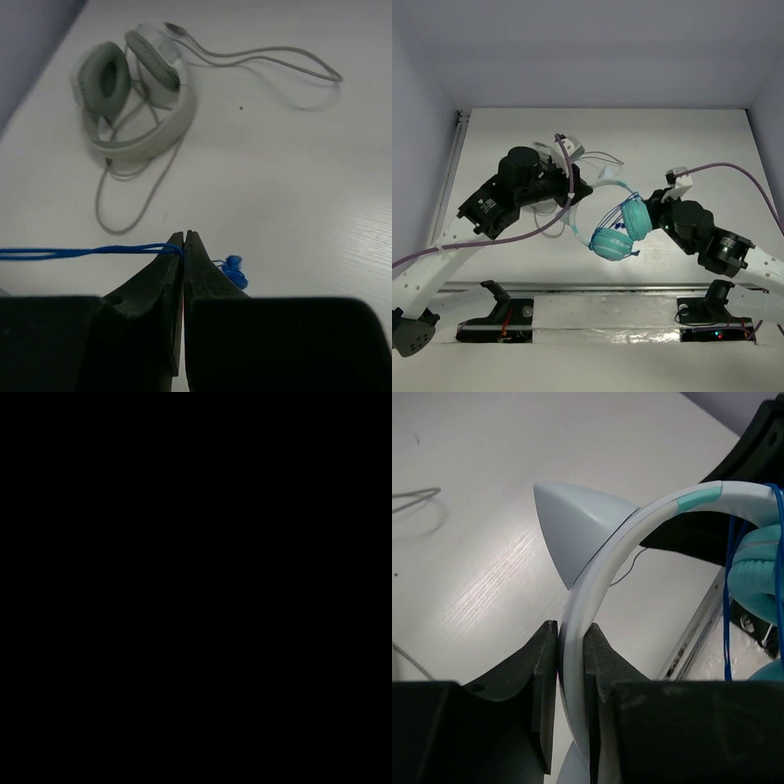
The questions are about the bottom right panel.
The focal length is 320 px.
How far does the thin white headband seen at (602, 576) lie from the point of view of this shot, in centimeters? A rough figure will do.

13 cm

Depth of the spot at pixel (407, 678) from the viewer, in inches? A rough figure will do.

15 in

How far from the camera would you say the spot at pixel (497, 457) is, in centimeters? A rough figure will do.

51 cm

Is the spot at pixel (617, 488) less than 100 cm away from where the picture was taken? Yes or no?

yes

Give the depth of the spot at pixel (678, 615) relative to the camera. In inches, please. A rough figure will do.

20 in

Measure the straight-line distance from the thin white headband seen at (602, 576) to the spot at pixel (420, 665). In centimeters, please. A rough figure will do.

36 cm

